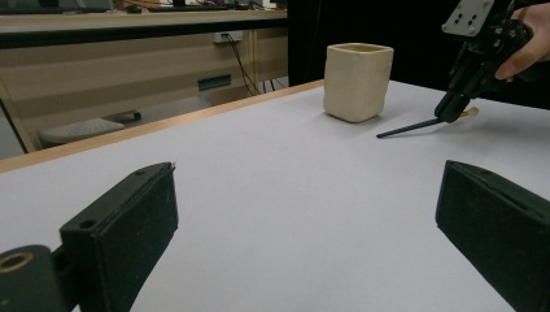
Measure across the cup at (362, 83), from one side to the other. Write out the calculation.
Physical span ≈ 9.8 cm
Edge pixels: (324, 78), (387, 87)
Apparent span = √((387 − 324)² + (87 − 78)²) = 64 px
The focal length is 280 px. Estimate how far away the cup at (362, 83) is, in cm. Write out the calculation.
Depth = focal length × physical span / apparent span = 280 × 9.8 / 64 = 42.9 cm
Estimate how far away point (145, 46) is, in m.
1.298
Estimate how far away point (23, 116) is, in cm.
111.3
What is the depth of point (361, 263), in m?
0.209
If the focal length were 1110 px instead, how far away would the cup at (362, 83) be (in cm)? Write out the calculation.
Depth = focal length × physical span / apparent span = 1110 × 9.8 / 64 = 170.0 cm
